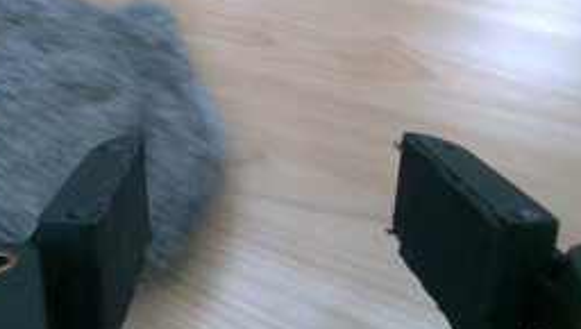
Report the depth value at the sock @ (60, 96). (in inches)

approx. 6.5 in

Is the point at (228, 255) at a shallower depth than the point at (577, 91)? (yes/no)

yes

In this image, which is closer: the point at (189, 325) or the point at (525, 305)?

the point at (525, 305)

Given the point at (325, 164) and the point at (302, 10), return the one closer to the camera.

the point at (325, 164)

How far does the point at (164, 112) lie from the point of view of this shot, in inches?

approx. 7.0 in

